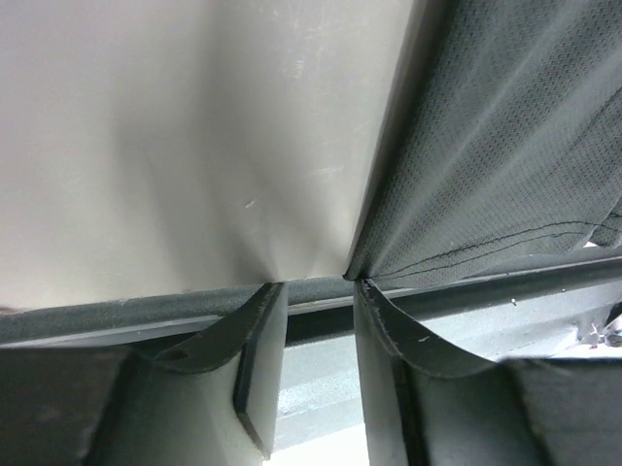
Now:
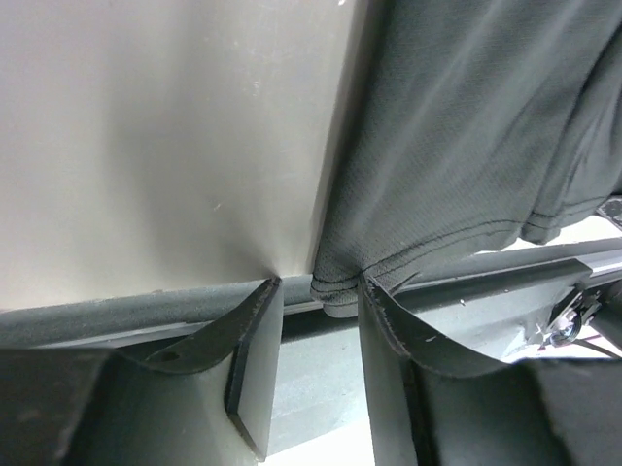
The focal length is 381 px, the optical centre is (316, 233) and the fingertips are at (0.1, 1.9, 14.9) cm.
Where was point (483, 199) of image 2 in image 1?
[554, 198]
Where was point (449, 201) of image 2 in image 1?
[513, 200]
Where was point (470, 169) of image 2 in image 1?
[543, 164]
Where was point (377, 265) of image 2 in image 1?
[418, 264]
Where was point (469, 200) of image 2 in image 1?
[537, 199]
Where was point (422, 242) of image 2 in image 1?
[476, 244]
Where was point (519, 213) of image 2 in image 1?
[595, 214]
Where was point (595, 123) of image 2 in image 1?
out of view
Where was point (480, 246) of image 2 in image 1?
[544, 248]
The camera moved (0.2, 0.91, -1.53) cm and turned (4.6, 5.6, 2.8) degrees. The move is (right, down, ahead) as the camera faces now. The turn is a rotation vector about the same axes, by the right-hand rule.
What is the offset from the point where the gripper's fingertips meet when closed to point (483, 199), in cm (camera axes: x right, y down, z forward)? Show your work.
Match in image 1: (554, 198)
Lens distortion: small
Without the rotation = (554, 198) rotated by (-4.6, -5.6, -2.8) degrees = (503, 220)
Parallax in y = 220 - 199 = 21 px
Pixels from centre = 220 - 233 = -13 px
Depth = (focal length × move down - pixels from centre × move ahead) / parallax = (381 × 0.91 - (-13) × (-1.53)) / 21 = (346.71 - 19.89) / 21 = 326.82 / 21 = 15.6 cm
Right of the camera = (x - centre x) × depth / focal length = (483 - 316) × 15.6 / 381 = 6.8 cm
Down from the camera = (y - centre y) × depth / focal length = (199 - 233) × 15.6 / 381 = -1.4 cm
From the fingertips = (right, down, depth) - fingertips = (6.8, -1.4, 15.6) - (0.1, 1.9, 14.9) = (6.7, -3.3, 0.7) cm
If I closed now, would that point be between the fingertips? no
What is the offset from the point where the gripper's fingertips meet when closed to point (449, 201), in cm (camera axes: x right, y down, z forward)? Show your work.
Match in image 1: (513, 200)
Lens distortion: small
Without the rotation = (513, 200) rotated by (-4.6, -5.6, -2.8) degrees = (466, 223)
Parallax in y = 223 - 201 = 22 px
Pixels from centre = 223 - 233 = -10 px
Depth = (focal length × move down - pixels from centre × move ahead) / parallax = (381 × 0.91 - (-10) × (-1.53)) / 22 = (346.71 - 15.3) / 22 = 331.41 / 22 = 15.1 cm
Right of the camera = (x - centre x) × depth / focal length = (449 - 316) × 15.1 / 381 = 5.3 cm
Down from the camera = (y - centre y) × depth / focal length = (201 - 233) × 15.1 / 381 = -1.3 cm
From the fingertips = (right, down, depth) - fingertips = (5.3, -1.3, 15.1) - (0.1, 1.9, 14.9) = (5.2, -3.2, 0.2) cm
If I closed now, would that point be between the fingertips? no
